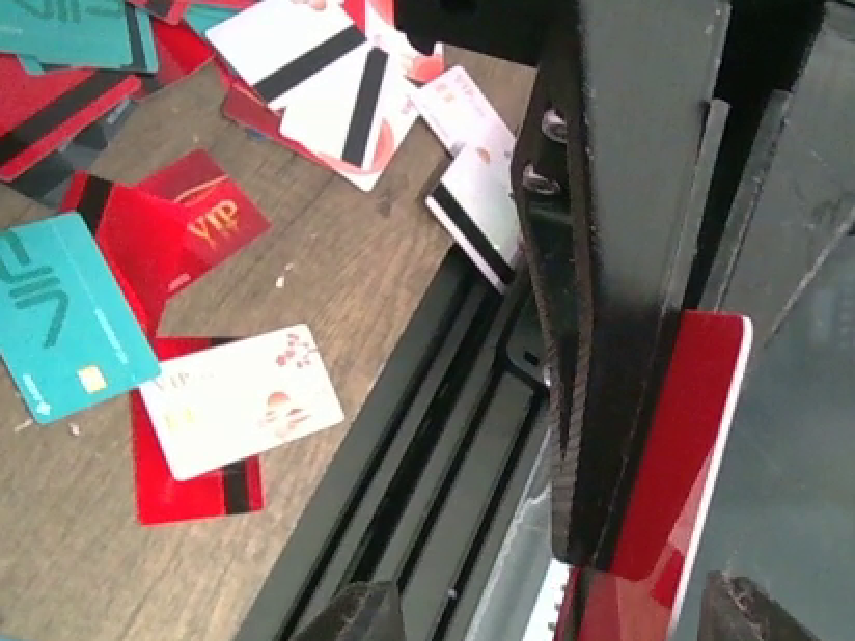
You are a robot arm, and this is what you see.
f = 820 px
> In image coordinates where y increases downward, which object has the bigger y value: the white card at (233,401) or the glossy red card at (3,115)?
The white card.
> In a mirrored copy of this image, which would be further left, the white card at (233,401) or the glossy red card at (3,115)?
The white card.
> Sorting the glossy red card at (3,115) and the white card at (233,401) by pixel row counted from the top, largest first, which ends up first in the list: the glossy red card at (3,115) or the white card at (233,401)?
The white card.
> After swapping the positions of the glossy red card at (3,115) and the white card at (233,401) in an editor, which side of the white card at (233,401) is the glossy red card at (3,115) on, right or left?
Right.
